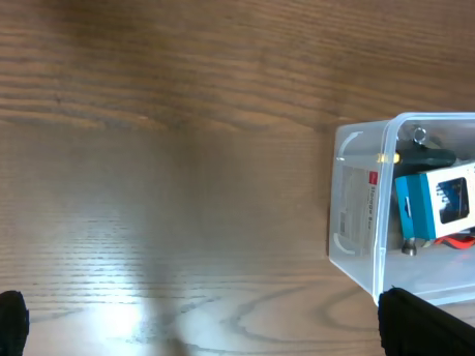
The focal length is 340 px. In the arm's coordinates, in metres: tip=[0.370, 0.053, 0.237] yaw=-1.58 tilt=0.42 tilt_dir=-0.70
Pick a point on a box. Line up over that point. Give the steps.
Box: pixel (454, 198)
Spot straight below the gripper: (146, 187)
Error right in the image ≈ 0.343 m
Error up in the image ≈ -0.016 m
Image right, in the arm's axes = (cos(yaw), sin(yaw)) = (cos(-1.58), sin(-1.58)) = (-0.009, -1.000)
Image up, in the arm's axes = (-sin(yaw), cos(yaw)) = (1.000, -0.009)
Move = error right × image right + error up × image up = 0.343 × (-0.009, -1.000) + (-0.016) × (1.000, -0.009) = (-0.019, -0.343) m
New position = tip + move = (0.370, 0.053) + (-0.019, -0.343) = (0.351, -0.290) m
Length of the move = √((-0.019)² + (-0.343)²) = 0.344 m
Lined up already (within 0.02 m)? 0.344 ≥ 0.02, so no
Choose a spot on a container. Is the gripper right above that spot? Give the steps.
Container: pixel (447, 274)
Spot straight below the gripper: (146, 187)
Error right in the image ≈ 0.362 m
Error up in the image ≈ -0.116 m
Image right, in the arm's axes = (cos(yaw), sin(yaw)) = (cos(-1.58), sin(-1.58)) = (-0.009, -1.000)
Image up, in the arm's axes = (-sin(yaw), cos(yaw)) = (1.000, -0.009)
Move = error right × image right + error up × image up = 0.362 × (-0.009, -1.000) + (-0.116) × (1.000, -0.009) = (-0.119, -0.361) m
New position = tip + move = (0.370, 0.053) + (-0.119, -0.361) = (0.251, -0.308) m
Length of the move = √((-0.119)² + (-0.361)²) = 0.380 m
Lined up (within 0.02 m)? 0.380 ≥ 0.02, so no
